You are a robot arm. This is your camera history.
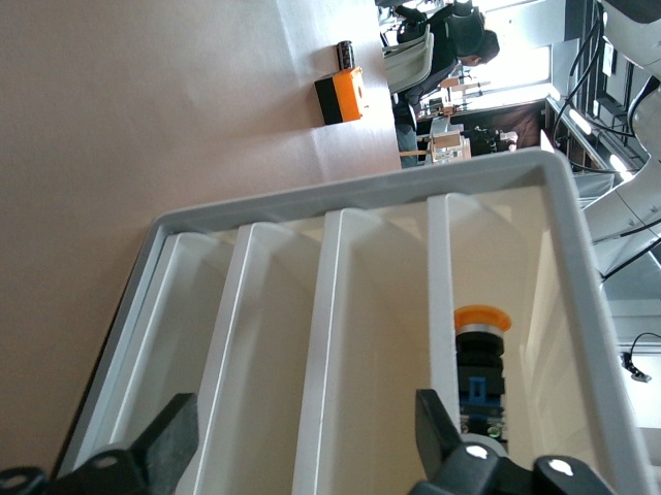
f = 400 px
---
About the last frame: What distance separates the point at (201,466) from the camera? 21.6 centimeters
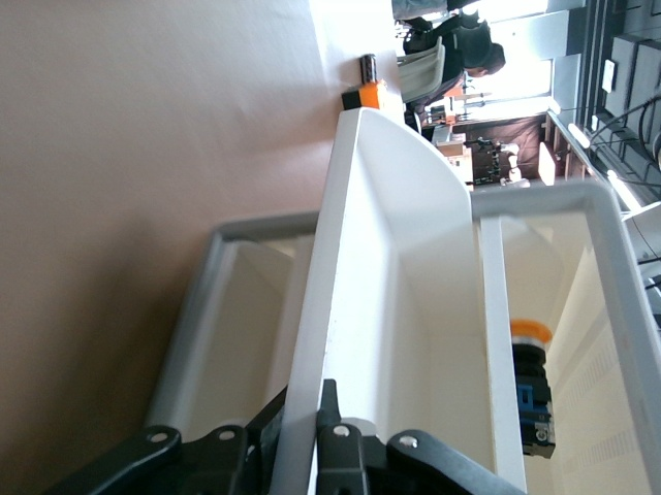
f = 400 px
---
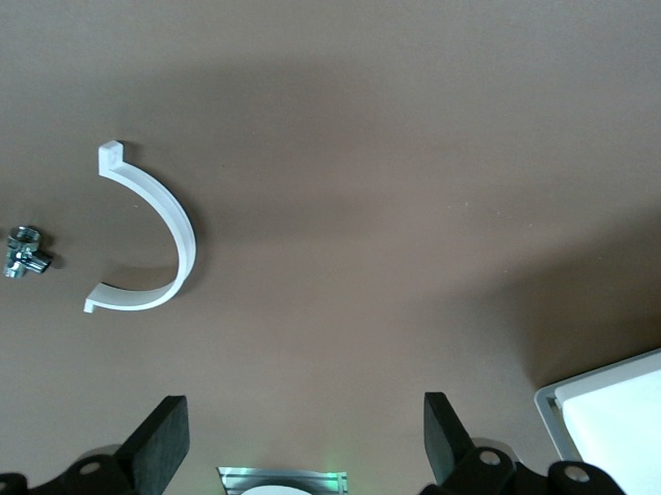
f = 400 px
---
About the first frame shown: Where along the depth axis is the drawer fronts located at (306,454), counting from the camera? 19.9 centimeters
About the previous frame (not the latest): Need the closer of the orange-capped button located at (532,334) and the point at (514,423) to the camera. The point at (514,423)
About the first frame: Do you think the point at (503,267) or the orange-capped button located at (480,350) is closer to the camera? The orange-capped button located at (480,350)
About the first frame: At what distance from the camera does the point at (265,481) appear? 22.3 centimeters
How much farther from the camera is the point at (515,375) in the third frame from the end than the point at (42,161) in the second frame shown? 6.7 centimeters
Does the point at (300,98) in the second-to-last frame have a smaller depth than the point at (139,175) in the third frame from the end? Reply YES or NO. NO
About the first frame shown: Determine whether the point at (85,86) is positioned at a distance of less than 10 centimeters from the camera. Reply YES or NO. NO
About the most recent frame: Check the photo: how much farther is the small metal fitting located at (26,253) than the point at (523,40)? 11.4 centimeters
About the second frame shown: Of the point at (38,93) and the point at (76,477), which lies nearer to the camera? The point at (76,477)
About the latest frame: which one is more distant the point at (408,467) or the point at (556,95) The point at (408,467)
